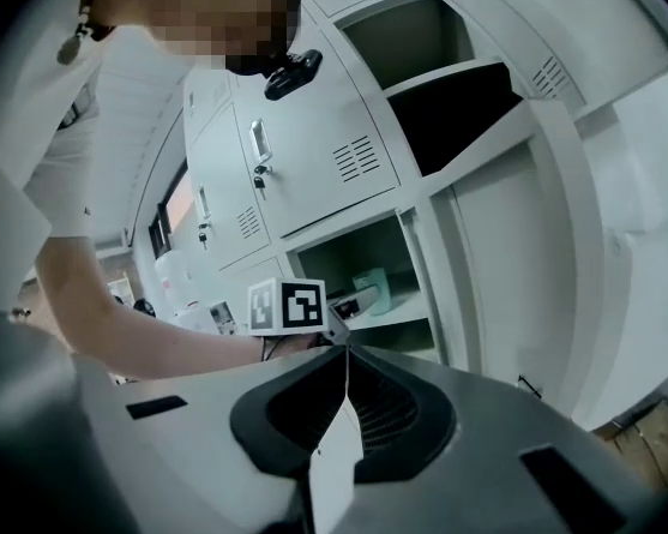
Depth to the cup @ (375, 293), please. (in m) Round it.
0.30 m
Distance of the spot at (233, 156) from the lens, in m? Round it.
0.38 m
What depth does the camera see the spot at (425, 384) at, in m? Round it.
0.06 m
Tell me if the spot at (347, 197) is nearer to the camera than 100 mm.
No
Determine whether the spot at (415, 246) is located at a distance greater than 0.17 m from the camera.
Yes
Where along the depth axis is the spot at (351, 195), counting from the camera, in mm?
284 mm
